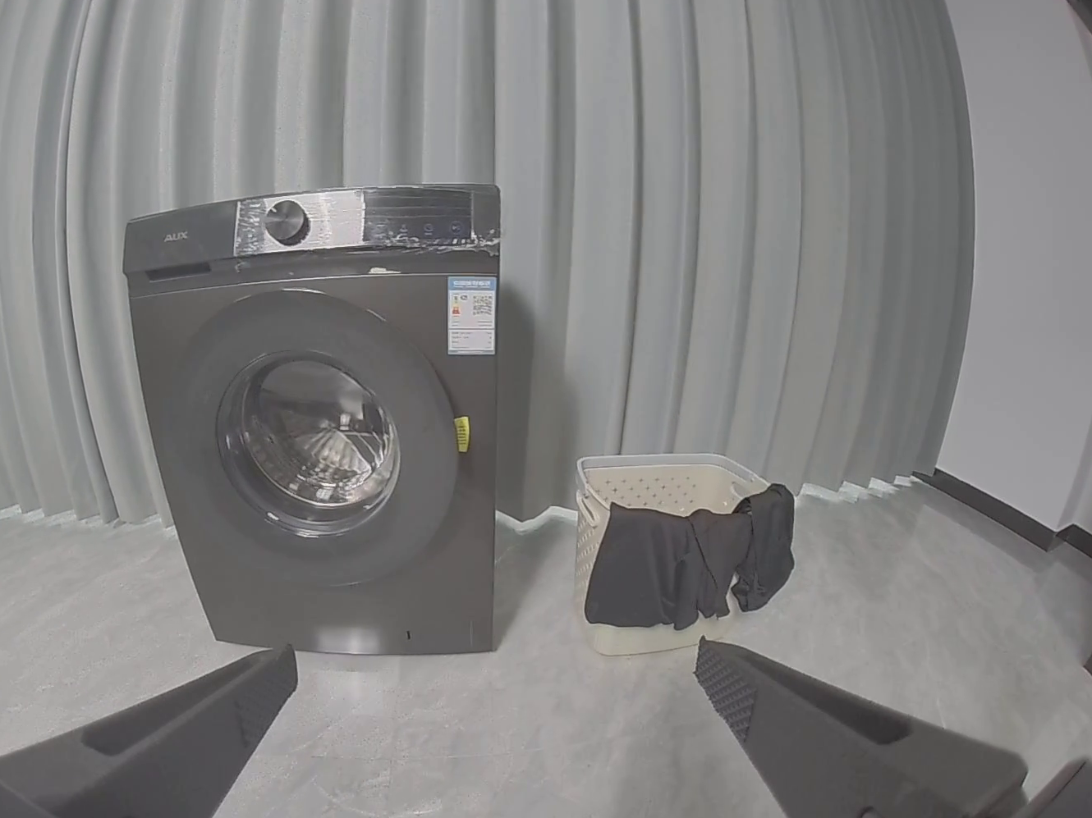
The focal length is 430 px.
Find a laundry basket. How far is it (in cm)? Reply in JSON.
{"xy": [665, 483], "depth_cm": 93.8}
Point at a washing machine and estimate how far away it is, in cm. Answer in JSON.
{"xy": [315, 339], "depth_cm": 58.7}
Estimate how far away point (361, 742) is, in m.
0.612
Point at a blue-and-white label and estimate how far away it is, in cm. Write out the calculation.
Pixel: (474, 294)
Opposite edges: (472, 276), (472, 354)
Size in the image = 354 - 276 = 78 px
Physical size ~ 11.0 cm
Depth = focal length * physical size / size in the image = 430 * 11.0 / 78 = 60.6 cm
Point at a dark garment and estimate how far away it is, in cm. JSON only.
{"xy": [660, 570], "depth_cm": 68.2}
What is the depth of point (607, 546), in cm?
69.2
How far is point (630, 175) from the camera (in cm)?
99.6
